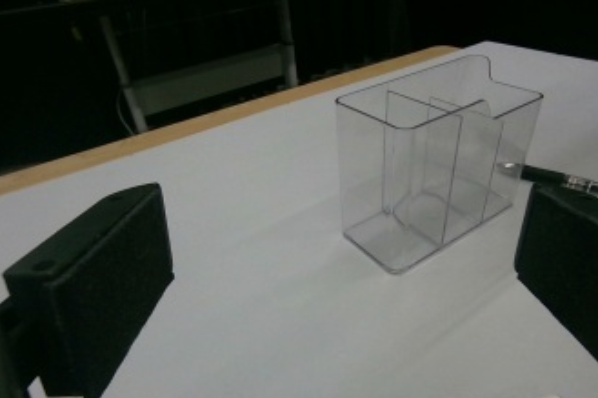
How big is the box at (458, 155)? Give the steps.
True size: about 13.5 cm
Endpoints: (340, 194), (532, 132)
Apparent size = sqrt((532 - 340)^2 + (194 - 132)^2) = 202 px
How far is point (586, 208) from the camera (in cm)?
6.9
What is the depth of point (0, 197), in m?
0.382
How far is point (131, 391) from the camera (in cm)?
20.6
